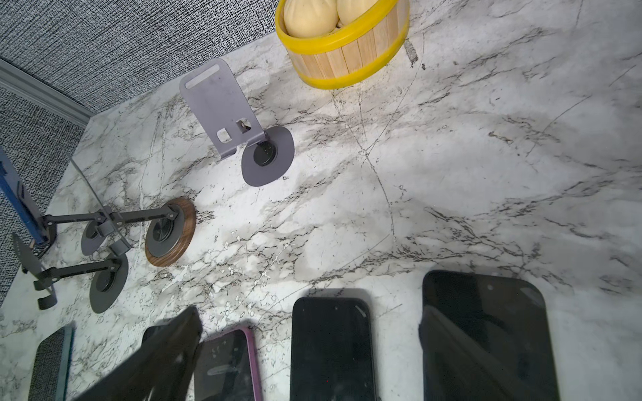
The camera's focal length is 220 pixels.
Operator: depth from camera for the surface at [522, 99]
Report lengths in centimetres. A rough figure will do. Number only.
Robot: 20
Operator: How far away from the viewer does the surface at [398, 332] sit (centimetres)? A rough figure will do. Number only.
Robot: 18
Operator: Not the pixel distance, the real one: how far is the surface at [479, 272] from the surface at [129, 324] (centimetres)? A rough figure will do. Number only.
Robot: 41
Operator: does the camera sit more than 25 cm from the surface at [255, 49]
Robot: yes
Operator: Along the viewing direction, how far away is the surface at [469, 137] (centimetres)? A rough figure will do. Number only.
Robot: 21
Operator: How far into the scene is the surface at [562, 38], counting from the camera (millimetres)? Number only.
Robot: 208
